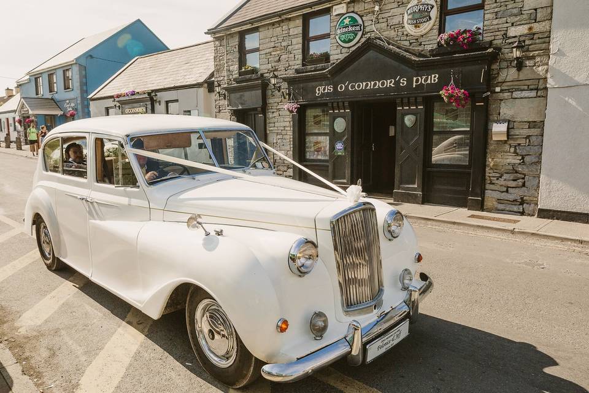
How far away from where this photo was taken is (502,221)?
8.46 m

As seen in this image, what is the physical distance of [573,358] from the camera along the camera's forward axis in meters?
3.37

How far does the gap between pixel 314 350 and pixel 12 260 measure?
212 inches

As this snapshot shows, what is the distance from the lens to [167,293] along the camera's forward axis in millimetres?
3174

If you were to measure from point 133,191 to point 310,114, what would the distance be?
984cm

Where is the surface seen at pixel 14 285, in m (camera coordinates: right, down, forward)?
(-3.38, 1.08, 5.03)

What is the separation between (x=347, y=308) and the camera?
2.95 m

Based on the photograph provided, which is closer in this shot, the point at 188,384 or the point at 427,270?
the point at 188,384

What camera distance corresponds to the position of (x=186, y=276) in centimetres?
299

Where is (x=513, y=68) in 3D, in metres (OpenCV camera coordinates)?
(4.72, -2.76, 8.97)

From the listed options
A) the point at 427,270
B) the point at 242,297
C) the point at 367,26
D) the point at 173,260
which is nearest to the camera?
the point at 242,297

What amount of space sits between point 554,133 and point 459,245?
3742mm

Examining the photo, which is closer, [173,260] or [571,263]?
[173,260]

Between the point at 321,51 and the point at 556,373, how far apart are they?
1114cm

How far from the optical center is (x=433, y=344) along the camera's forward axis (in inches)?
140

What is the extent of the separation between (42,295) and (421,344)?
4.12 meters

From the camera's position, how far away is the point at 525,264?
231 inches

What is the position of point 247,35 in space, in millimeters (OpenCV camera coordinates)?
(-1641, -5608, 14555)

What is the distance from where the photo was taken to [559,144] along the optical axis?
8.49m

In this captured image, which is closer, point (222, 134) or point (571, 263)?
point (222, 134)

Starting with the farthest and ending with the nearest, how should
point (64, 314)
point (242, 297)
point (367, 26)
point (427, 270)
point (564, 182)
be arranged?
point (367, 26) → point (564, 182) → point (427, 270) → point (64, 314) → point (242, 297)

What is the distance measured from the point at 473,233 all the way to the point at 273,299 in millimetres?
6384

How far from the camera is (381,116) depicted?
12.3 metres
